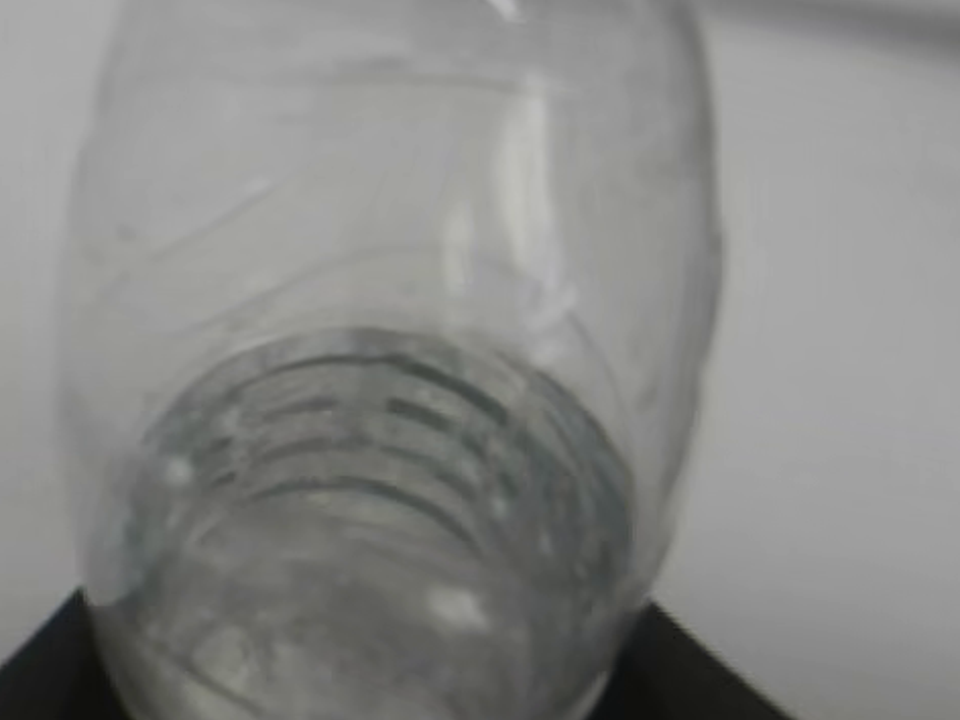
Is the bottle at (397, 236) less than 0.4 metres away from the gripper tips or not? yes
